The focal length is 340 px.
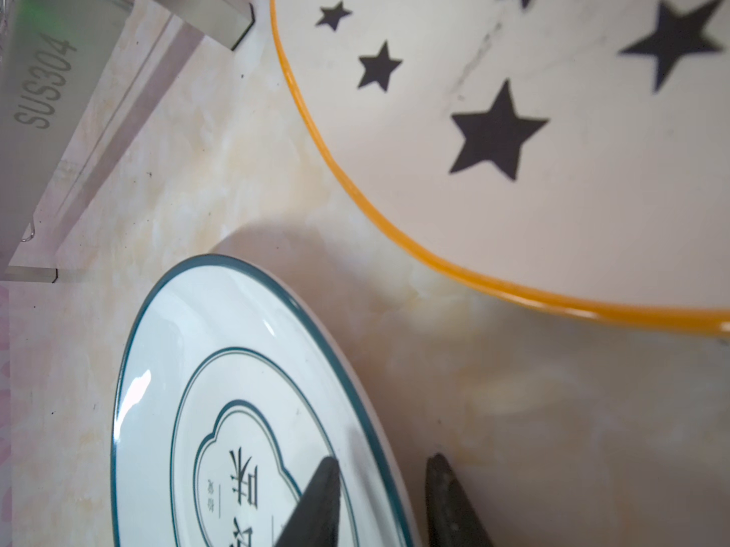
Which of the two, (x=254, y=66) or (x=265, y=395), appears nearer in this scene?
(x=265, y=395)

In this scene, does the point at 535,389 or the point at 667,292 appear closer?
the point at 667,292

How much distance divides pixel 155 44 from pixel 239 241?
0.534 ft

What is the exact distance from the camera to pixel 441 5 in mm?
89

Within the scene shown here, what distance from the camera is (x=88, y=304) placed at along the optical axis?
312 mm

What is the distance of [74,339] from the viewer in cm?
33.8

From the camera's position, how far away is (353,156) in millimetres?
92

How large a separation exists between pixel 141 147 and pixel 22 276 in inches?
9.99

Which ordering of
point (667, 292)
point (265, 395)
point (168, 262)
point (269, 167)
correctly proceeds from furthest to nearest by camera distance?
point (168, 262) > point (269, 167) > point (265, 395) > point (667, 292)

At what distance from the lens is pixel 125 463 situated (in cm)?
18.5

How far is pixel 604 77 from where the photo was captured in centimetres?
6.5

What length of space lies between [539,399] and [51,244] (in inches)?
20.40

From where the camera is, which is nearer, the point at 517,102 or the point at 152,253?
the point at 517,102

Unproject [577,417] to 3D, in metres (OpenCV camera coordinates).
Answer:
(0.049, 0.031, 0.074)

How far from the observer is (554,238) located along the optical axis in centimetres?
6.2

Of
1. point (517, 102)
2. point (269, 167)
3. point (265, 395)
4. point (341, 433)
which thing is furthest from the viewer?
point (269, 167)

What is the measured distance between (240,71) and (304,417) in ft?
0.496

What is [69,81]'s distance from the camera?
0.168 m

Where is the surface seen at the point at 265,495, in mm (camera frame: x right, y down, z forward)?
(-39, 81, 131)

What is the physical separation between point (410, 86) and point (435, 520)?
0.324 feet

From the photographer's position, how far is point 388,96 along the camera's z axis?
94 mm

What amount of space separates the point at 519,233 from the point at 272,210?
11.0 centimetres

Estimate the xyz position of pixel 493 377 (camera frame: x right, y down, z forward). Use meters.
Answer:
(0.034, 0.026, 0.087)
